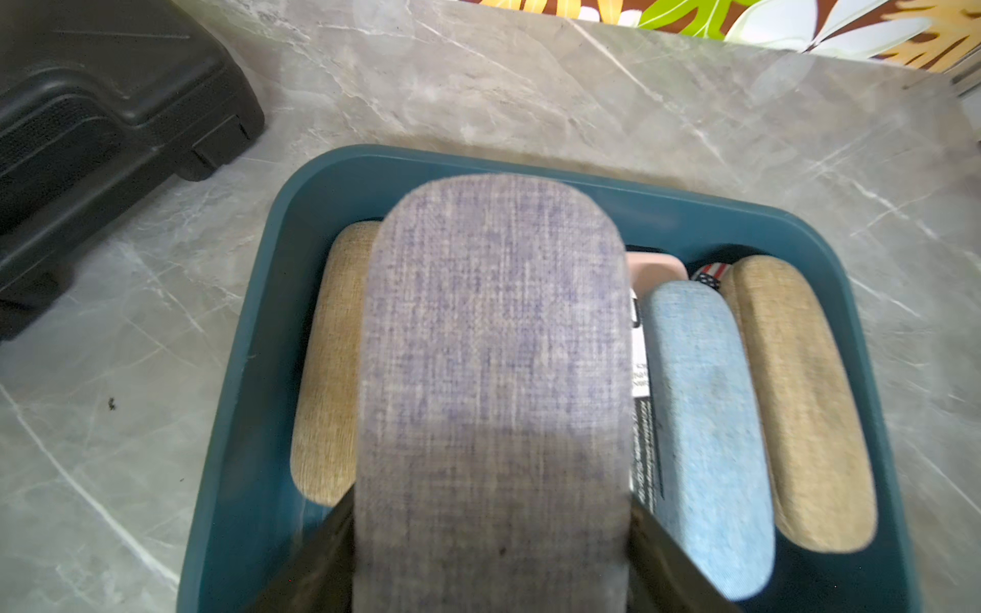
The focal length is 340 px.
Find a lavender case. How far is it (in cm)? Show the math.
Position in the image: (492, 345)
Endpoints: (359, 392), (630, 396)
Size in the image = √((630 - 359)² + (396 - 392)²) = 271 px
Actual size ≈ 5.4 cm
Depth = focal length · actual size / size in the image = 340 · 5.4 / 271 = 6.8 cm
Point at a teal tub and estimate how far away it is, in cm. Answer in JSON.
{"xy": [255, 371], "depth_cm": 16.5}
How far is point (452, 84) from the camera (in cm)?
30.0
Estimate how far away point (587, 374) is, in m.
0.067
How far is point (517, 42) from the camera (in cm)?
32.4
